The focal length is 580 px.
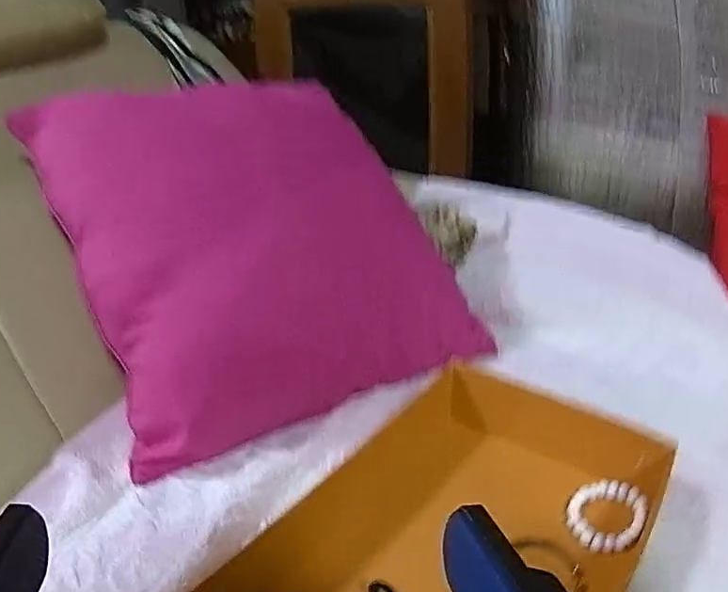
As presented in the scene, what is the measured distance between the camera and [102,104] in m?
0.476

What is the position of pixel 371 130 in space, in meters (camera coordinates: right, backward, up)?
(0.023, -1.051, 0.308)

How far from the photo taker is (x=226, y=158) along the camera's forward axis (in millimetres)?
485

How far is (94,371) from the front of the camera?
0.462 metres

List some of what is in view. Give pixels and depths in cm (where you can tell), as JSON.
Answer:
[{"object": "magenta cushion", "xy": [243, 258], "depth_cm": 45.1}, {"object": "orange box", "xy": [468, 408], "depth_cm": 47.7}, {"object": "white bead bracelet", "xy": [607, 514]}]

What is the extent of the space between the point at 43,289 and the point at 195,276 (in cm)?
14.8

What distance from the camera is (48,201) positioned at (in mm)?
453

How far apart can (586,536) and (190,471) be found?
31.0 centimetres

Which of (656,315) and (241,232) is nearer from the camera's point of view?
(241,232)

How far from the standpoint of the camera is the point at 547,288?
697mm

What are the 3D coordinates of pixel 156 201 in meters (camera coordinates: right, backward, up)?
(-0.164, -0.441, 0.079)

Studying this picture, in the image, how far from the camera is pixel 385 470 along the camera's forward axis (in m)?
0.410

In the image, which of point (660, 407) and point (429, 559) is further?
point (660, 407)

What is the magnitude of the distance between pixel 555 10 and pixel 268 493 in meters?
1.021

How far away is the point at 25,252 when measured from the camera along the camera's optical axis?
44.7 cm

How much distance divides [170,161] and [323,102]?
24.5 cm

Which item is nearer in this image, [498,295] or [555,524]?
[555,524]

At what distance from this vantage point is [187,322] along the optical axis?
0.419 m
